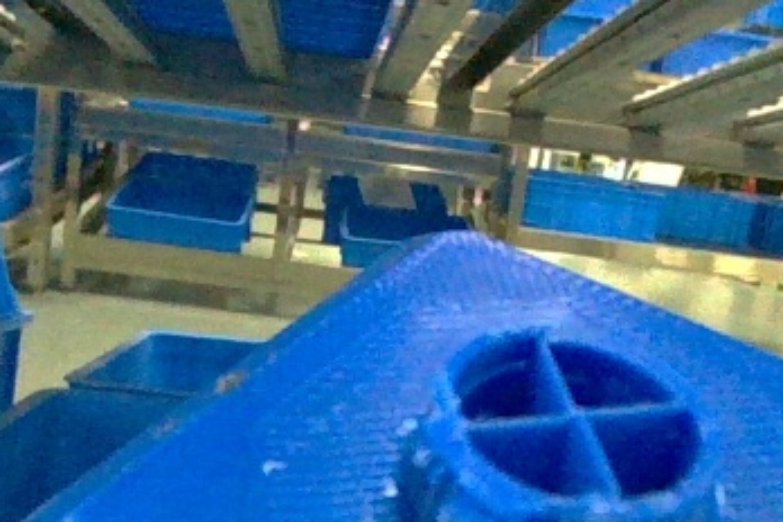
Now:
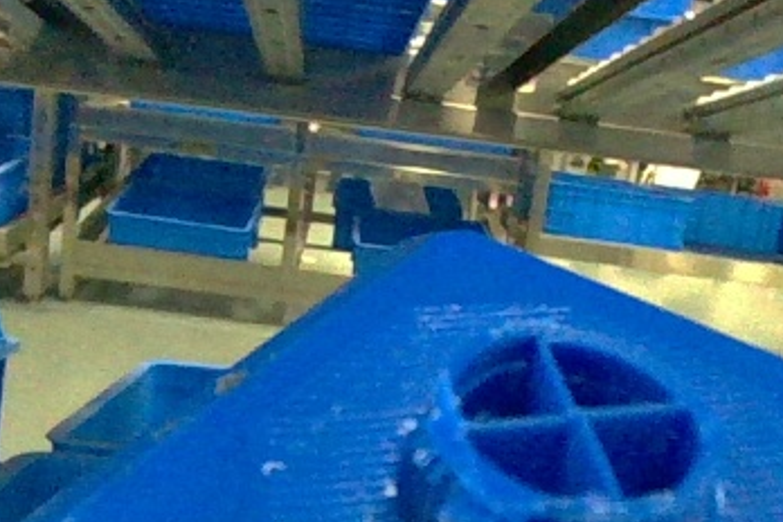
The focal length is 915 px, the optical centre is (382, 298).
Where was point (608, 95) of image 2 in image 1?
[554, 92]
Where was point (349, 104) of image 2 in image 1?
[329, 101]
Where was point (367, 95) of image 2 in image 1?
[344, 93]
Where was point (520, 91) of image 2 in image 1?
[477, 89]
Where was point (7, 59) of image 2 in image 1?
[23, 63]
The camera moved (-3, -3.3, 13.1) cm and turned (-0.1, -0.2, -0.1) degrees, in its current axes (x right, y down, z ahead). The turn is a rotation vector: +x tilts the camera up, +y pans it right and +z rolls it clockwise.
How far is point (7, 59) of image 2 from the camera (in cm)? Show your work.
Match in image 1: (23, 63)
Lens distortion: small
Without the rotation = (23, 63) rotated by (0.1, 0.2, 0.1) degrees = (27, 61)
Disparity in x = 27 - 7 = 20 px
Pixels from centre = 27 - 382 = -355 px
Depth = (focal length · move right - pixels from centre · move ahead) / disparity = (915 · (-3) - (-355) · 13.1) / 20 = (-2745 - (-4650.5)) / 20 = 1905.5 / 20 = 95.3 cm
